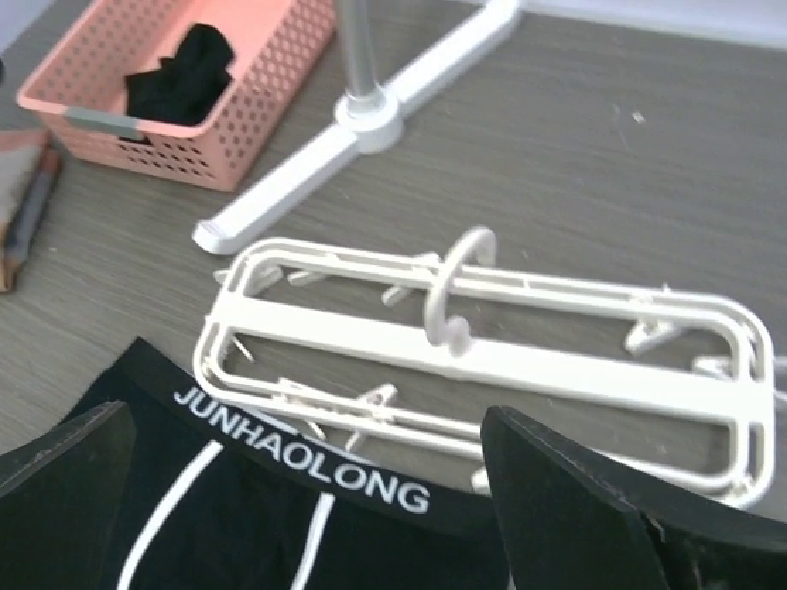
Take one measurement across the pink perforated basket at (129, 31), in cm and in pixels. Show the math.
Actual size ≈ 24.7 cm
Opposite edges: (19, 93), (294, 93)
Size in the image = 294 − 19 = 275 px
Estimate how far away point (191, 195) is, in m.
0.55
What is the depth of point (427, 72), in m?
0.54
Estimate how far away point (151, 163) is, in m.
0.55
